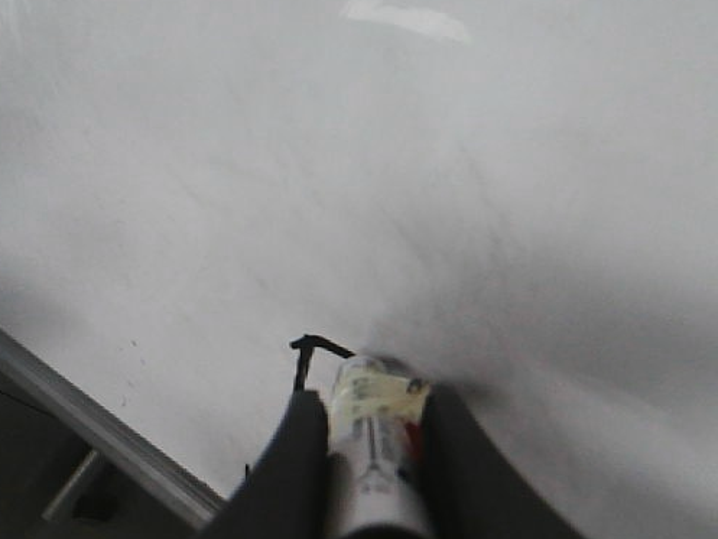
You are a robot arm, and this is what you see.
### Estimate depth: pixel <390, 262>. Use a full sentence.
Seen from the camera, pixel <390, 262> lies at a depth of 18.8 cm.

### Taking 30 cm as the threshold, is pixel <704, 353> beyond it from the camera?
no

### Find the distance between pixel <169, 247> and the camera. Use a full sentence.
Pixel <169, 247> is at a depth of 23.7 cm.

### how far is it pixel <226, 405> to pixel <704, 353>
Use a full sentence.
The distance separating pixel <226, 405> and pixel <704, 353> is roughly 15.4 cm.

